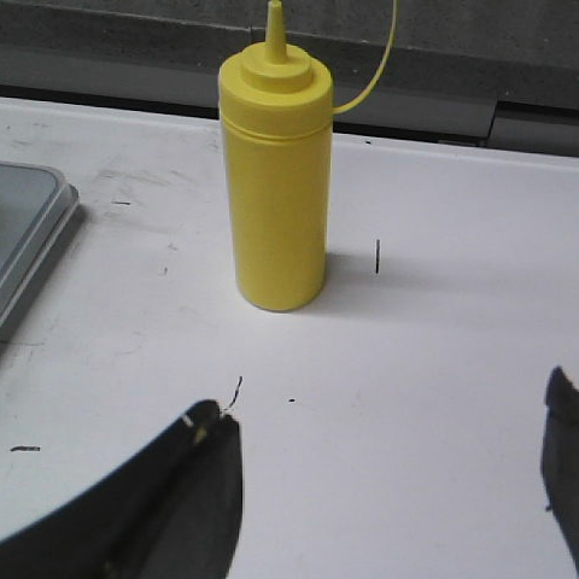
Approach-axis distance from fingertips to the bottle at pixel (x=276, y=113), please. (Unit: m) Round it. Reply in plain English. To be level with the bottle at pixel (x=276, y=113), the gripper must still advance 0.22 m.
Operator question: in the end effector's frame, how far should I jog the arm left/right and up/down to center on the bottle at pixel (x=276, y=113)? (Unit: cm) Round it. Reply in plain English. The in-plane displacement from the gripper axis to the bottle at pixel (x=276, y=113) amounts to 6 cm left and 4 cm up.
